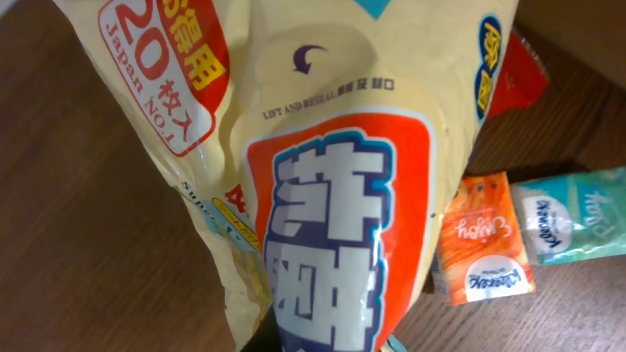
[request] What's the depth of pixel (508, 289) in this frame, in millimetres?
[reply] 189 millimetres
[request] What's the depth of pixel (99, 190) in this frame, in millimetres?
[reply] 233 millimetres
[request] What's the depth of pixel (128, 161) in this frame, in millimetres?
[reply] 236 millimetres
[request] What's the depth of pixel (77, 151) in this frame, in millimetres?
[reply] 238 millimetres
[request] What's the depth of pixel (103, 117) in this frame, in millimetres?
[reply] 242 millimetres
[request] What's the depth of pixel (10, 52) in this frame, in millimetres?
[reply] 252 millimetres
